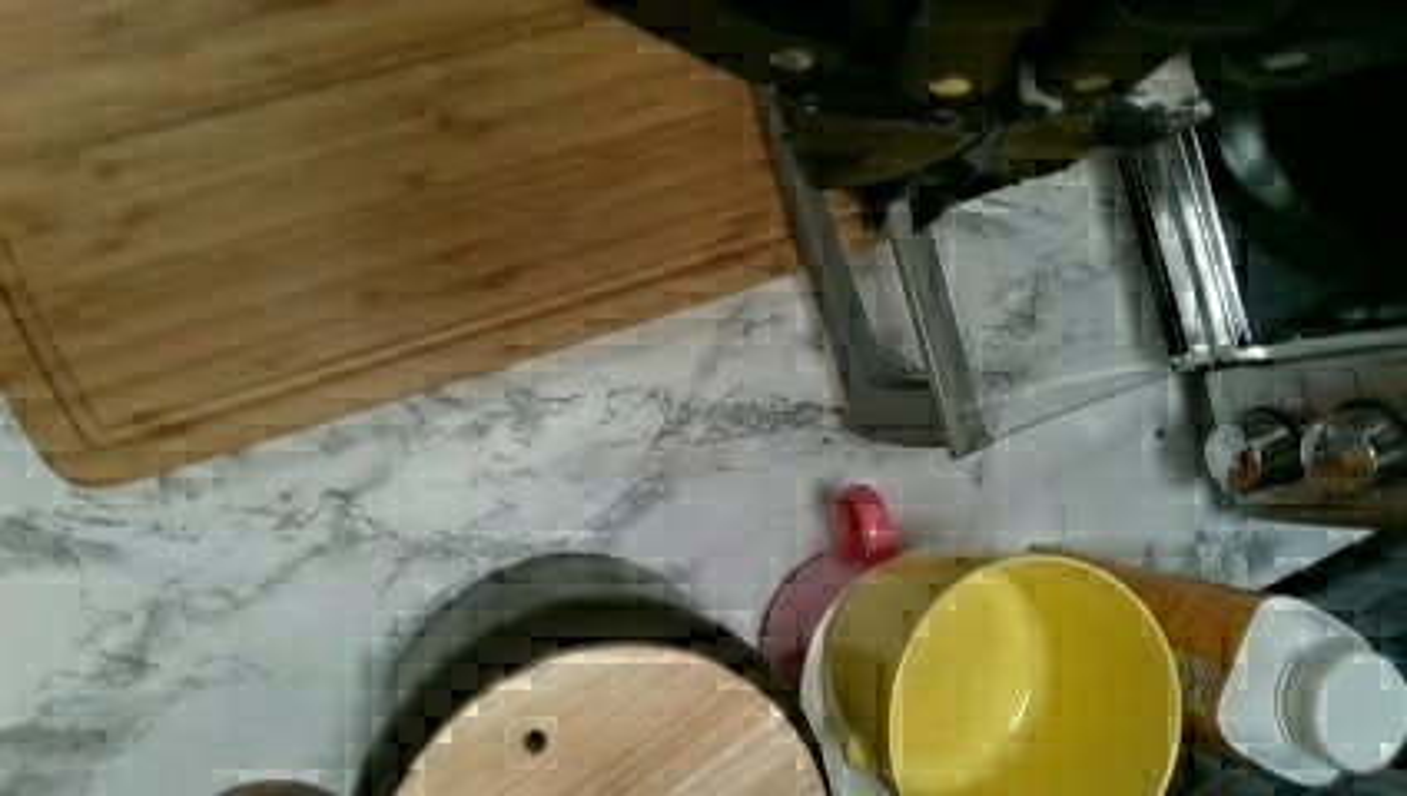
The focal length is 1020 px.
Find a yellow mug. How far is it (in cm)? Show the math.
Location: (1000, 668)
Edges: (824, 674), (1173, 674)
Size in pixels = 1173 − 824 = 349 px
Actual size ≈ 12.2 cm
Distance = focal length × actual size / size in pixels = 1020 × 12.2 / 349 = 35.7 cm
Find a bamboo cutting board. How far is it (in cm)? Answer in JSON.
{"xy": [350, 197], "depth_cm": 44.4}
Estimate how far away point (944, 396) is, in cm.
42.9
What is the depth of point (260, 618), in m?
0.441
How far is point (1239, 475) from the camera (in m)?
0.477
